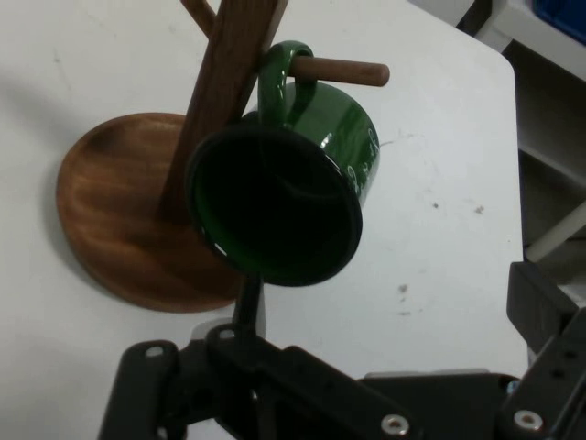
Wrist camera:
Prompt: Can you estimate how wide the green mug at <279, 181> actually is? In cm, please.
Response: approximately 7.4 cm

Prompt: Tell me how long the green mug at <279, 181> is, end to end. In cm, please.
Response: approximately 10.8 cm

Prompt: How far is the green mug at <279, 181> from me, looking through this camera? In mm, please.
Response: approximately 327 mm

